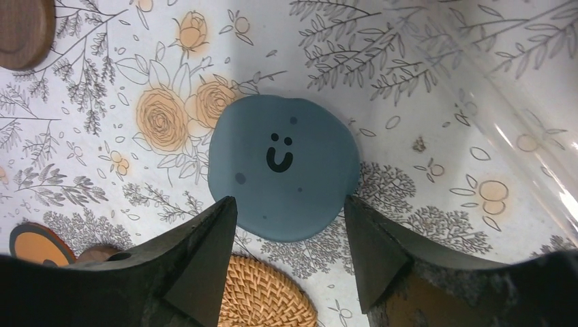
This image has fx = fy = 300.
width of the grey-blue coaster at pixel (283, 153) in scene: 8.2cm.
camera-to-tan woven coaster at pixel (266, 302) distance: 18.5cm.
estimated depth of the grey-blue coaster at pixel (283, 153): 14.8cm.
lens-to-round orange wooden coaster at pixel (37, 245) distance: 26.3cm.
